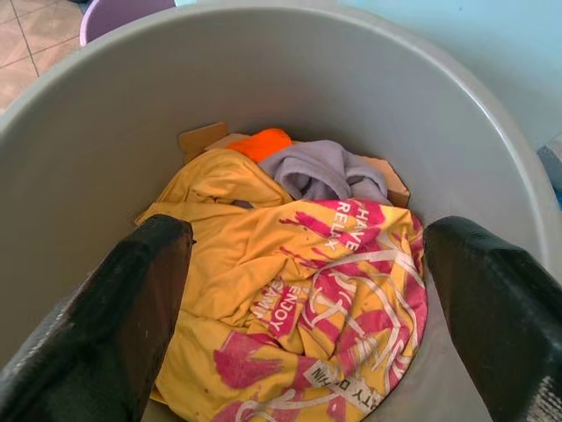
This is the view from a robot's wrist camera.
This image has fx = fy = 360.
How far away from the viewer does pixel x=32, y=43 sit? about 1.06 m
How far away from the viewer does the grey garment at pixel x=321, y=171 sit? about 0.30 m
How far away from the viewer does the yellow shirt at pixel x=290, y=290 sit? about 0.31 m
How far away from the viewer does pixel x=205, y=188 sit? about 0.33 m
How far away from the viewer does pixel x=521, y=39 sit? about 0.25 m
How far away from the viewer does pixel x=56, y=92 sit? about 0.24 m
